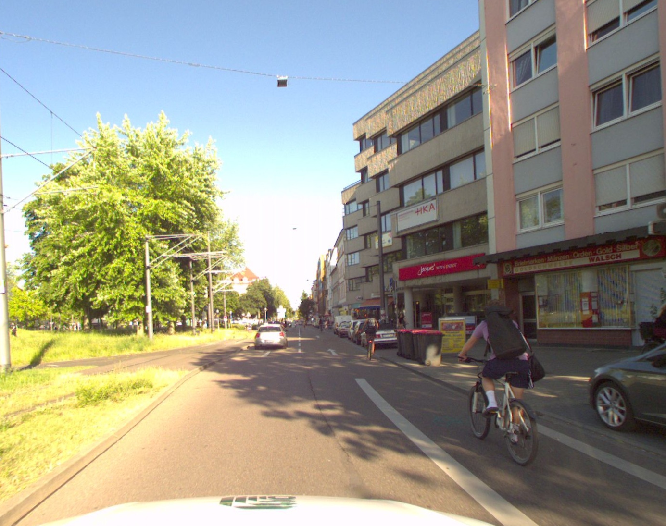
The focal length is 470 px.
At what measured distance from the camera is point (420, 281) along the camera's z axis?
115 ft

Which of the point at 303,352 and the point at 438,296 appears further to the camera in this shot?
the point at 438,296

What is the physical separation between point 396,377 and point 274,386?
11.0ft

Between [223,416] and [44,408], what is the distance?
3.19m

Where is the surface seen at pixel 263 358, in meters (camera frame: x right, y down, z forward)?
(-3.07, 3.99, 19.31)

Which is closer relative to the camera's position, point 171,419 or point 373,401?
point 171,419

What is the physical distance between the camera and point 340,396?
366 inches

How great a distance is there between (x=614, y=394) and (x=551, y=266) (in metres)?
13.9

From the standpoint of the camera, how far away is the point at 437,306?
1933 inches

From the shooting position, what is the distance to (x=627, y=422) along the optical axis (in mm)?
6379

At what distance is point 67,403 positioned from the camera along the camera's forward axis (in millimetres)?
7883

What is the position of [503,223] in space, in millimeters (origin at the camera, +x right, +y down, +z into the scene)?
(7011, -1525, 22031)

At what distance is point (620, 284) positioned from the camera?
1812cm

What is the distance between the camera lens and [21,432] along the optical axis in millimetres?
5418

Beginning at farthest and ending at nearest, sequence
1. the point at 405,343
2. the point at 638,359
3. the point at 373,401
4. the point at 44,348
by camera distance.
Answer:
the point at 44,348, the point at 405,343, the point at 373,401, the point at 638,359

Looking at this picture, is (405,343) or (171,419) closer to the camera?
(171,419)

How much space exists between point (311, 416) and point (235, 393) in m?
2.89

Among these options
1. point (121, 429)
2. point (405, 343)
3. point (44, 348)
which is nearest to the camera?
point (121, 429)

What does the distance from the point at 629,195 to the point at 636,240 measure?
1.62m

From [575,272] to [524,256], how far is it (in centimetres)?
189

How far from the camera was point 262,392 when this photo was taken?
32.2 ft

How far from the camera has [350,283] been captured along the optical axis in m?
75.2

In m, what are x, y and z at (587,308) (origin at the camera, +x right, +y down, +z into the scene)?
(8.92, 1.75, 18.64)
